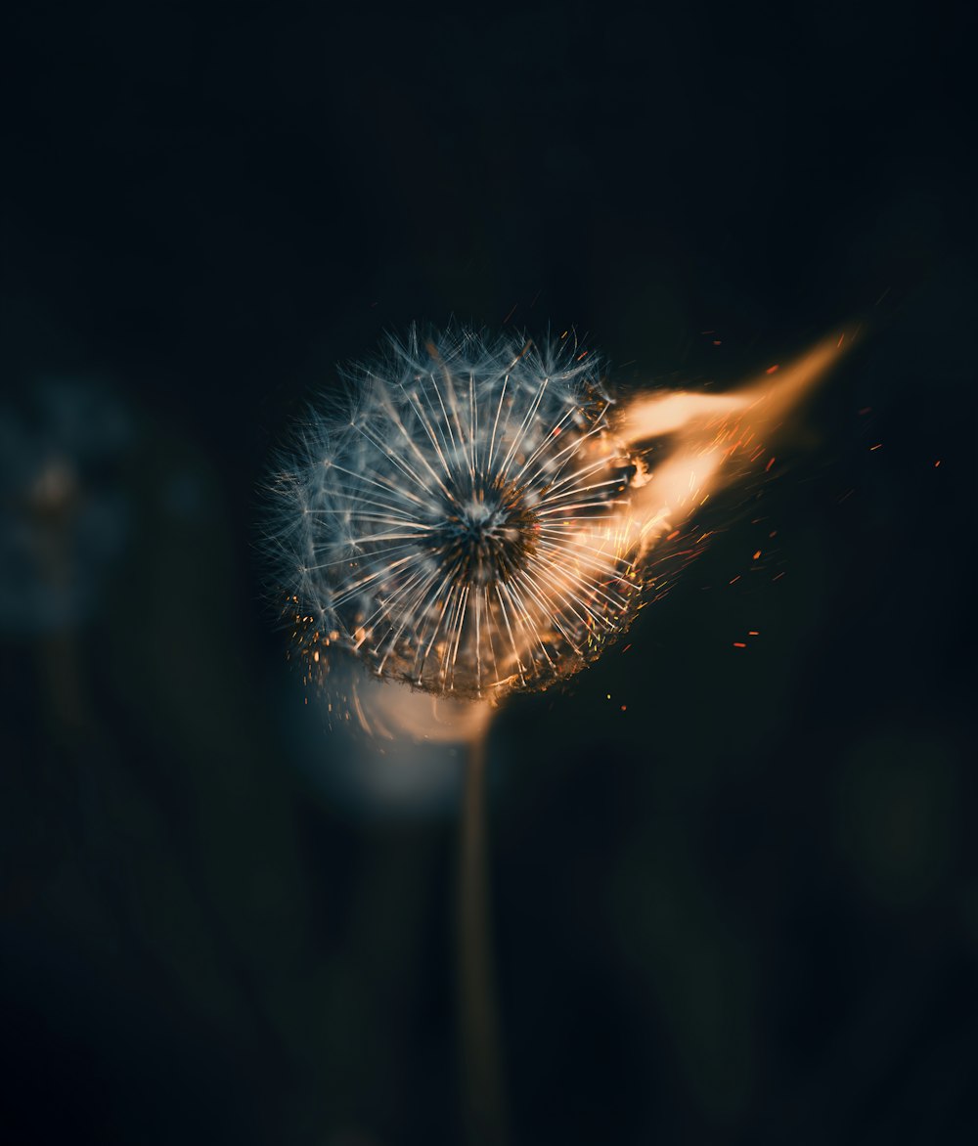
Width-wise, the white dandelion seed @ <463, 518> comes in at 1.7 inches.
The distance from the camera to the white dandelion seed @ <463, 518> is 3.5 inches.
